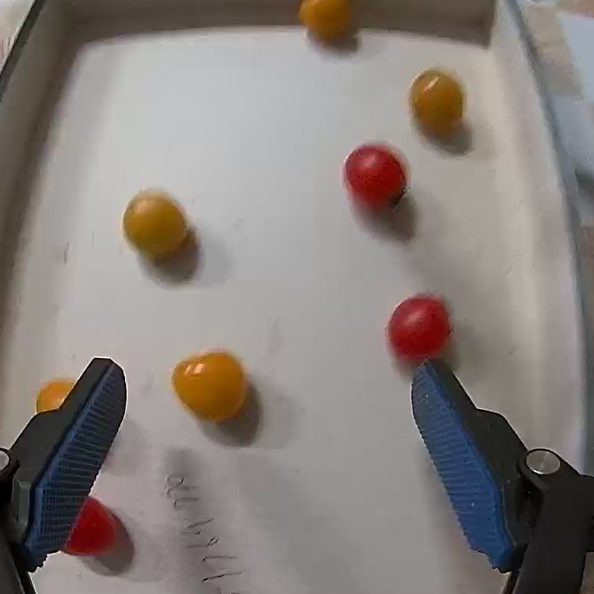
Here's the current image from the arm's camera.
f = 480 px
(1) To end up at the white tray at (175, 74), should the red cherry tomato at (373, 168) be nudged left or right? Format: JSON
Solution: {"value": "left"}
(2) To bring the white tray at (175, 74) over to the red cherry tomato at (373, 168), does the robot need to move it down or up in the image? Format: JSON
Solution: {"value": "down"}
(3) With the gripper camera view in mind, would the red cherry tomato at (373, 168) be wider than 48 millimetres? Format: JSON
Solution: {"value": false}
